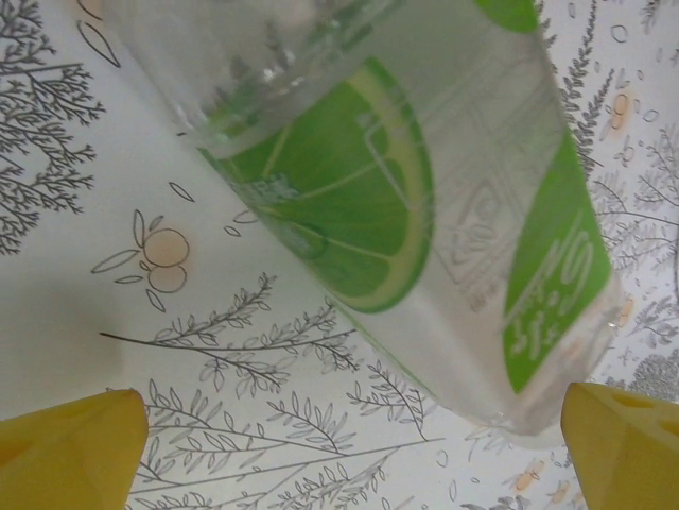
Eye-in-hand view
1. Depth reading at the spot at x=211, y=226, in centimetres? Just the number.
10.3
2. Is the gap between the camera and the tabletop at x=85, y=213 smaller than 4.2 centimeters? Answer yes or no.
no
3. Estimate the depth separation of the spot at x=274, y=408 relative to the spot at x=141, y=339. Use centimetres. Just the number.
2.5
4. What's the camera-distance offset of the spot at x=289, y=304 beyond the spot at x=62, y=272, in centimetres? Just the number.
3.0
5. From the camera, how far is the spot at x=276, y=323, in centimetres? Just the number.
12.0
6. the depth at the spot at x=183, y=193, in centimetres? Just the number.
9.8
7. How much distance lies between the spot at x=276, y=323 and the tabletop at x=85, y=213, point to point, in centimetres? Just the number.
5.6
